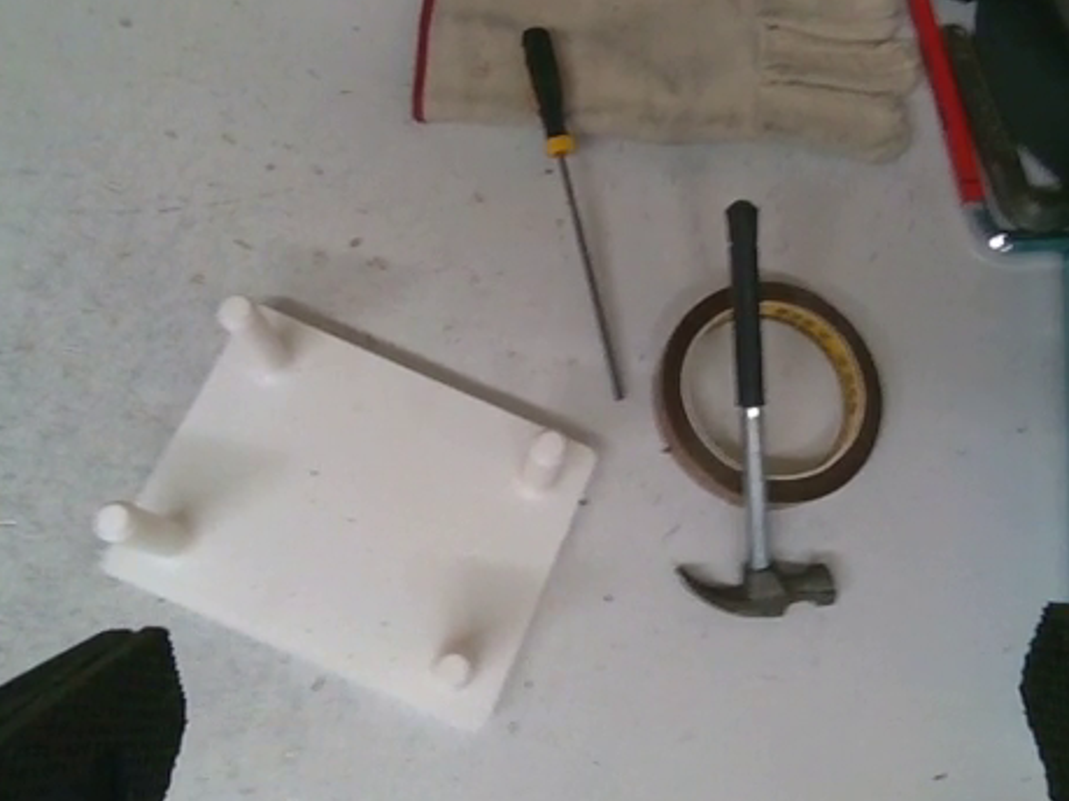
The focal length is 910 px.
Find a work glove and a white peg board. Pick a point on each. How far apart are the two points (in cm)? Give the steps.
Work glove: at (678, 17), depth ≈ 44.3 cm
White peg board: at (341, 506), depth ≈ 36.0 cm
Difference across the image ≈ 26.7 cm
Depth difference = 44.3 − 36.0 = 8.3 cm
Distance = √(difference across the image² + depth difference²) = √(26.7² + 8.3²) = 28.0 cm
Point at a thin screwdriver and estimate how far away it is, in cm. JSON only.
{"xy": [574, 203], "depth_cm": 41.0}
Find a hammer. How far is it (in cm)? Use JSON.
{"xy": [753, 471], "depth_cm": 36.5}
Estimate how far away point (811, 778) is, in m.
0.36
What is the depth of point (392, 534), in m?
0.36
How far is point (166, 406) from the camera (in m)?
0.37
